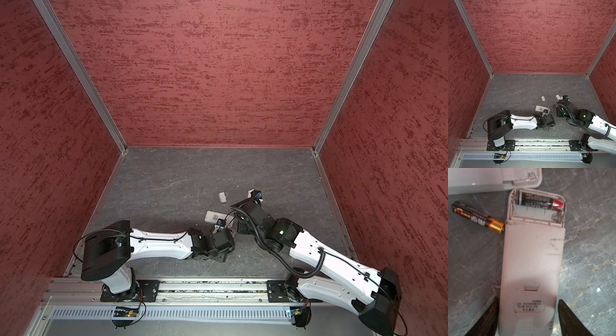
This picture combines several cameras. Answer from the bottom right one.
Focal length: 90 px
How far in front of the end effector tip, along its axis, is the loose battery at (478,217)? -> 2.5 centimeters along the approach axis.
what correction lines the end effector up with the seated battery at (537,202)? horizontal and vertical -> 1.0 centimeters right and 8.6 centimeters up to line up with the seated battery at (537,202).
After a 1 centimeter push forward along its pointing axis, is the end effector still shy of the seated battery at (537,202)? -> yes
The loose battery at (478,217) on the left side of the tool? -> yes
